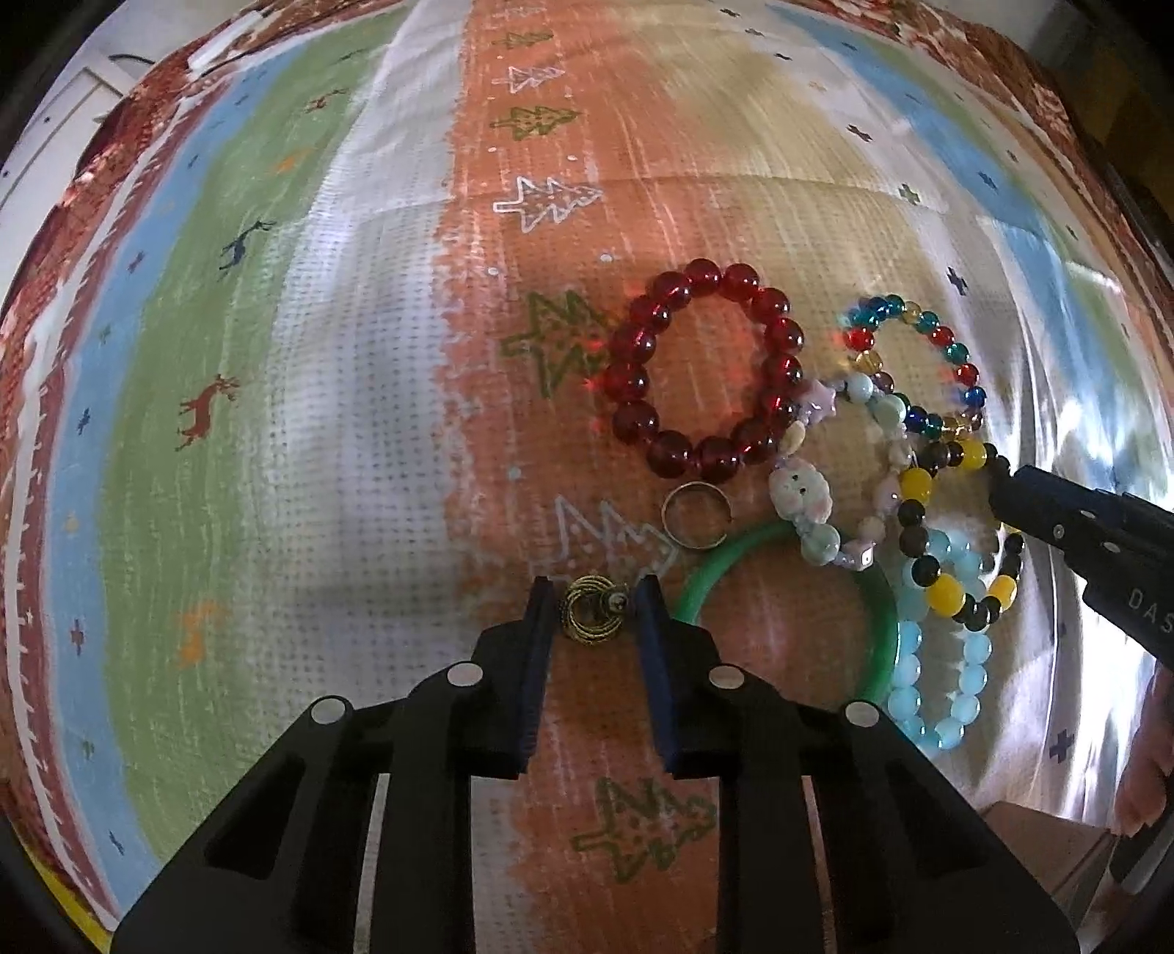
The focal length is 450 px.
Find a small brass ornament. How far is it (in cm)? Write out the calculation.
Position in the image: (587, 624)
Edge pixels: (586, 643), (602, 575)
Apparent span = √((602 - 586)² + (643 - 575)²) = 70 px
Real span ≈ 1.9 cm
Depth = focal length × real span / apparent span = 450 × 1.9 / 70 = 12.2 cm
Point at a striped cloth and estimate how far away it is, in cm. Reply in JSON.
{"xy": [308, 440], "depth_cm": 12.1}
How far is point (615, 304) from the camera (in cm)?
13.9
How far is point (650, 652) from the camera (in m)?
0.090
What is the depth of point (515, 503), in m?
0.122
